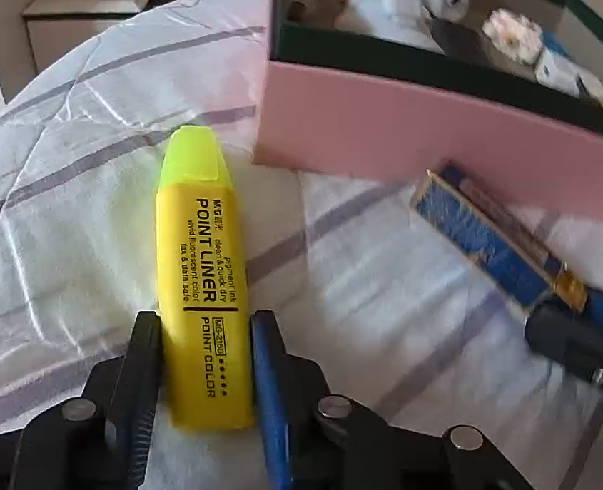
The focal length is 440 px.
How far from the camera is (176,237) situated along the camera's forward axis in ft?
0.379

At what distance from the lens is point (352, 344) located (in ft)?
0.416

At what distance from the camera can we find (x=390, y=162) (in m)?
0.166

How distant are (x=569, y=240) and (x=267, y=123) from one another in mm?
146

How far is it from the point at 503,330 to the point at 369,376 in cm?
5.5

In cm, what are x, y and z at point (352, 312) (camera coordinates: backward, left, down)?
(-13.3, -1.6, 2.1)

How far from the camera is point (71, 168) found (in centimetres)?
14.1

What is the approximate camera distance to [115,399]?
0.252ft

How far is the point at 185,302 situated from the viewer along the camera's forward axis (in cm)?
10.8

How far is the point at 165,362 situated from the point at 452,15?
29.8cm

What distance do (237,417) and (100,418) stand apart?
37mm

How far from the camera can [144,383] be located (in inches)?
3.30

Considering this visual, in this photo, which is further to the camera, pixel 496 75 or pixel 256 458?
pixel 496 75

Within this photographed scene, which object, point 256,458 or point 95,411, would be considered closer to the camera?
point 95,411

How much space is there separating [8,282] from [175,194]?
5.9 cm

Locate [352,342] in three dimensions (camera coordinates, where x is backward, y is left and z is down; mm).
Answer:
(-127, -16, 29)

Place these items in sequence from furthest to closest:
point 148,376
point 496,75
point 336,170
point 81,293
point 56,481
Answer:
point 336,170 → point 496,75 → point 81,293 → point 148,376 → point 56,481

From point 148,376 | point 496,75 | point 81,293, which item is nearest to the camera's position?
point 148,376

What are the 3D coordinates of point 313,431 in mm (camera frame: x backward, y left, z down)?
(-81, -4, 36)

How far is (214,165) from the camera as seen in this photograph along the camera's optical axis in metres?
0.130

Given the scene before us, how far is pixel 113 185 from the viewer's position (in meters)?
0.140

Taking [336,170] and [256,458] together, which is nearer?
[256,458]

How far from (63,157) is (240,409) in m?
0.112
